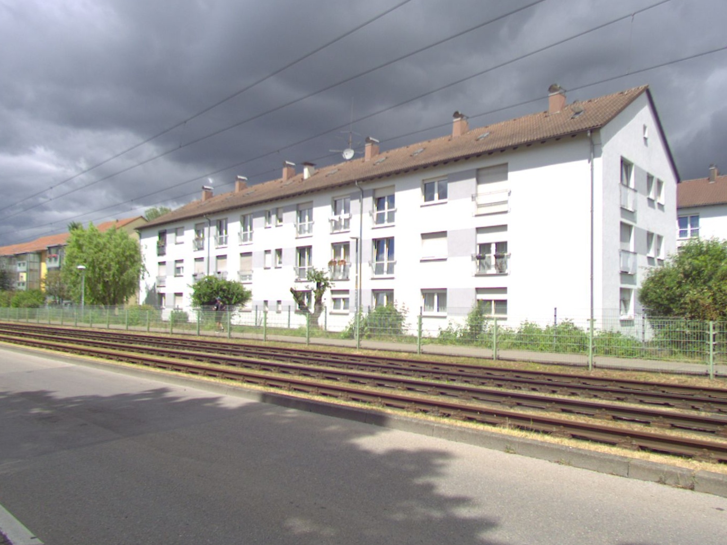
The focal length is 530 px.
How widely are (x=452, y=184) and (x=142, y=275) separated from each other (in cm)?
3175

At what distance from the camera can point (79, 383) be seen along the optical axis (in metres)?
10.1

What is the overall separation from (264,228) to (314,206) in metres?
5.55

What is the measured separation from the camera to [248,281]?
38434 millimetres

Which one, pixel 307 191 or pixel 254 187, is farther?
pixel 254 187

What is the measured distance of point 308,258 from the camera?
33988 mm

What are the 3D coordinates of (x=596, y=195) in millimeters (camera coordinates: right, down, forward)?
(9260, -2961, 20722)

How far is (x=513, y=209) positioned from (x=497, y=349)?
8.96 metres

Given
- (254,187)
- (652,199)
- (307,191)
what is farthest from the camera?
(254,187)

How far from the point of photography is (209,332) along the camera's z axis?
2330 cm

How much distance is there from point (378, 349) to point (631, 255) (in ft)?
43.1

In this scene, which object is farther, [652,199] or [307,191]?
[307,191]

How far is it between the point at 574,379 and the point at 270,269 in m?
27.7

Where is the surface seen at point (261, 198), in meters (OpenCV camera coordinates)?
(-7.34, -5.18, 38.75)

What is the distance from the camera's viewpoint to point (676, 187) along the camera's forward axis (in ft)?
93.0

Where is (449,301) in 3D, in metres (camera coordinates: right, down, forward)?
(4.20, 1.39, 25.47)

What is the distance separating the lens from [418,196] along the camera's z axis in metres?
27.3

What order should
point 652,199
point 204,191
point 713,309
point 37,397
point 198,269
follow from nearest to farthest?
point 37,397
point 713,309
point 652,199
point 198,269
point 204,191

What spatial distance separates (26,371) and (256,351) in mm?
7383

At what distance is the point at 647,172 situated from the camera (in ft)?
81.3

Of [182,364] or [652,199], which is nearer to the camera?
[182,364]

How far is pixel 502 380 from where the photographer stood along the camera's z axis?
10.2m

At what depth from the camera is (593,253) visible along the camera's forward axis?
67.5 feet
